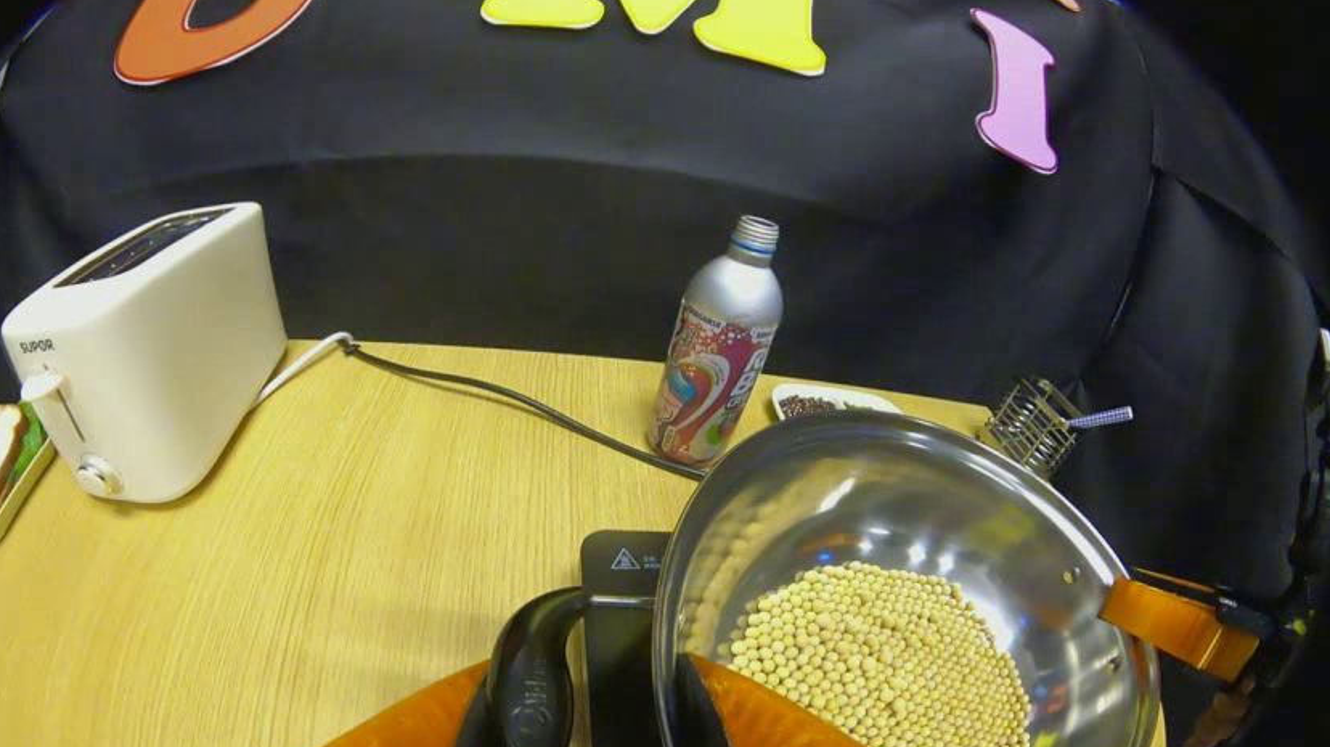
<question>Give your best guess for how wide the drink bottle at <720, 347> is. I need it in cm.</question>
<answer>5.6 cm</answer>
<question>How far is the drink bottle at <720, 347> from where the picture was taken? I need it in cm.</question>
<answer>27.5 cm</answer>
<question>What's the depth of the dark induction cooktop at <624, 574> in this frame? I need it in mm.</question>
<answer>208 mm</answer>
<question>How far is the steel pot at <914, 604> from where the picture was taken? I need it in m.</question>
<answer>0.215 m</answer>
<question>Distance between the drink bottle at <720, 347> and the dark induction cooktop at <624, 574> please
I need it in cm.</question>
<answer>15.1 cm</answer>
